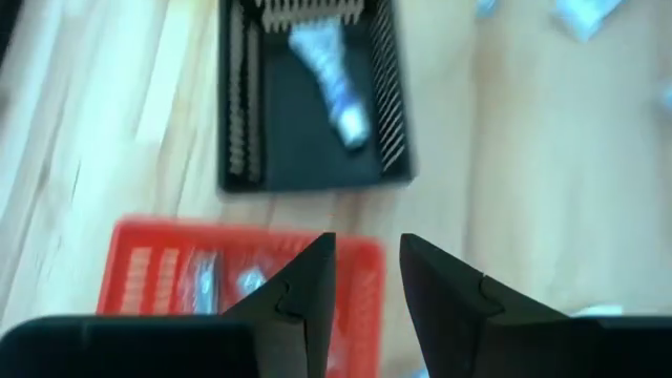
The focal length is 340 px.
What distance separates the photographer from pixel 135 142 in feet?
0.852

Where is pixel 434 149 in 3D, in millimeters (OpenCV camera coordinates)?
(68, -30, 243)

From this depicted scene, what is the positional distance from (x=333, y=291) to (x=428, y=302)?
2.8cm

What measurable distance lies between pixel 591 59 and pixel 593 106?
0.038m

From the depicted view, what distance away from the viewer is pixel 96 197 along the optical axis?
0.253 metres

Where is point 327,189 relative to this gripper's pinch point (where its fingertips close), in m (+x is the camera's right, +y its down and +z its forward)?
(-0.018, -0.021, 0.127)

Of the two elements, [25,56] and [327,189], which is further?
[25,56]

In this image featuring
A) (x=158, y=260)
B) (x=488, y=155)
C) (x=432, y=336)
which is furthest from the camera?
(x=488, y=155)

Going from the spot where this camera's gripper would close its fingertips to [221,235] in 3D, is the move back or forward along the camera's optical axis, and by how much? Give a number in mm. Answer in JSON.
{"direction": "forward", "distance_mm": 78}

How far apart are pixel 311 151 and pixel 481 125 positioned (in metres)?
0.124

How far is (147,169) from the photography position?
25.5 cm

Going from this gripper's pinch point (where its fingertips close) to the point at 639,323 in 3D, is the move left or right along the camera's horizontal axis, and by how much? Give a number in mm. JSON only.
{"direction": "right", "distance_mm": 21}

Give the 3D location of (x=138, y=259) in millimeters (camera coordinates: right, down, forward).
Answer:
(-120, 40, 201)

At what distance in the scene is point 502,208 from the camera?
232 millimetres

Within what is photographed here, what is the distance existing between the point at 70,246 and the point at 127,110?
0.110 meters

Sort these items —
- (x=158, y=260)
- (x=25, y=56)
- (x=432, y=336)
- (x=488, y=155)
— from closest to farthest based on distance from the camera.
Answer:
(x=432, y=336), (x=158, y=260), (x=488, y=155), (x=25, y=56)

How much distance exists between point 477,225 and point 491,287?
17.4 cm

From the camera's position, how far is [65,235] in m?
0.248

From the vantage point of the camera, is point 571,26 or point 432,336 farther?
point 571,26

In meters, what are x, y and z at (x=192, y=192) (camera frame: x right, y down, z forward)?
(-0.107, 0.000, 0.249)

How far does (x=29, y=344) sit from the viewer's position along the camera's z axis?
0.035 m

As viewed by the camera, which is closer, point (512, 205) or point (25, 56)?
point (512, 205)

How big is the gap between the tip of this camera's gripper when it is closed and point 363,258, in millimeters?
96

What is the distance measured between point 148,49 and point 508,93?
285 mm

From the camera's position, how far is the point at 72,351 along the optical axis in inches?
1.40

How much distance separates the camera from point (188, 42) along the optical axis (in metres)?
0.274

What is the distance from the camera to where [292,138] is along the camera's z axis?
250 mm
